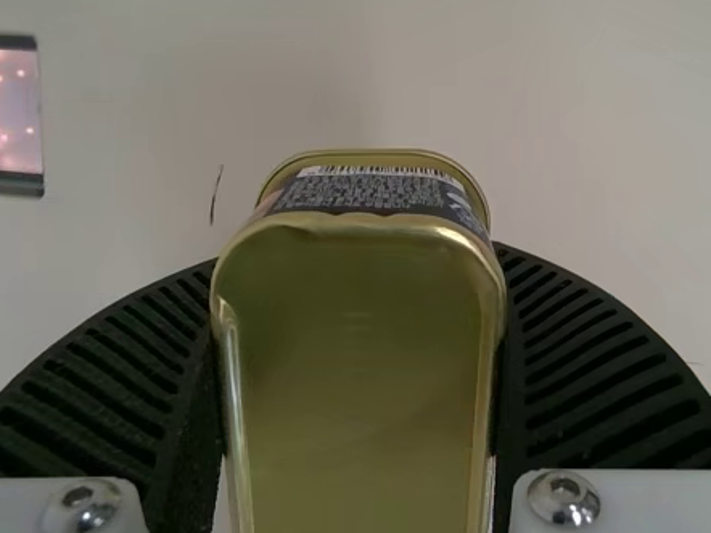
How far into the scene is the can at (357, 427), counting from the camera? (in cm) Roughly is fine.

11

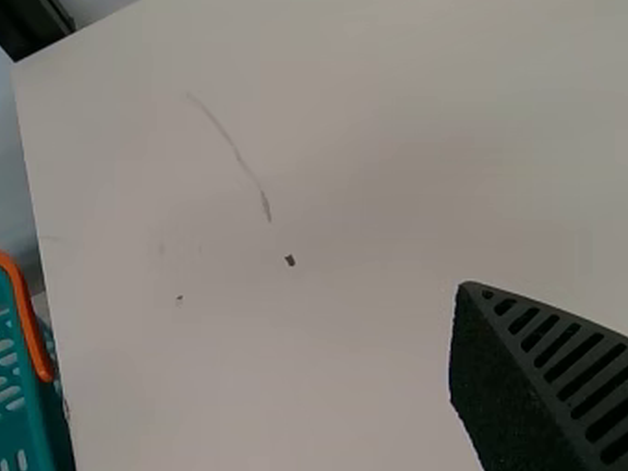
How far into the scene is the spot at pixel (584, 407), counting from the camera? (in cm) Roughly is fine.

9

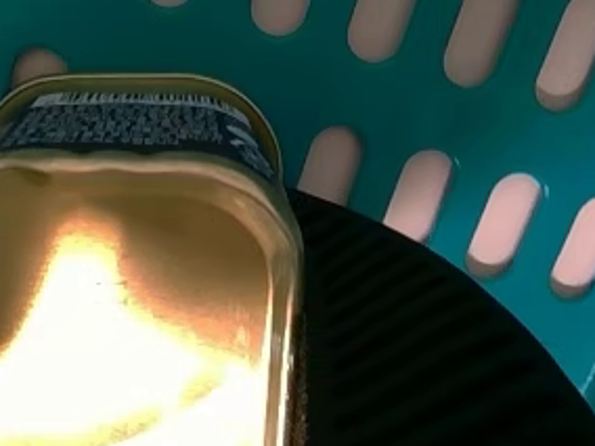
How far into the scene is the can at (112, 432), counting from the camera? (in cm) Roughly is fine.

11

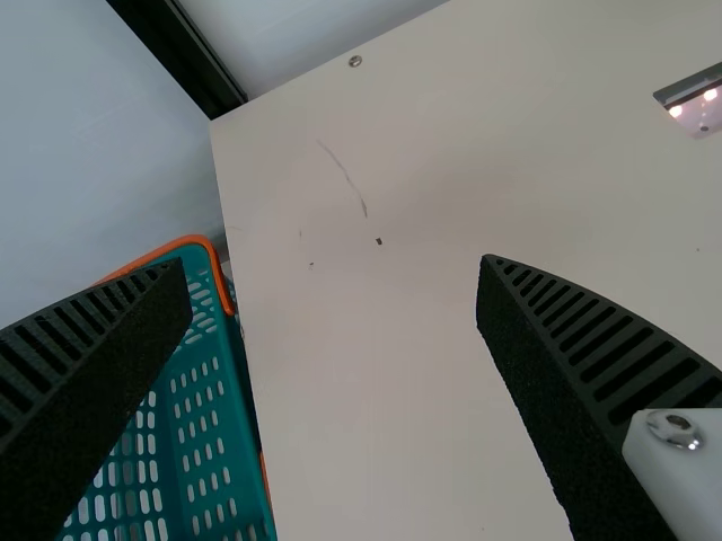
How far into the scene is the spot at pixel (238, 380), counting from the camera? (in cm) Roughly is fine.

36

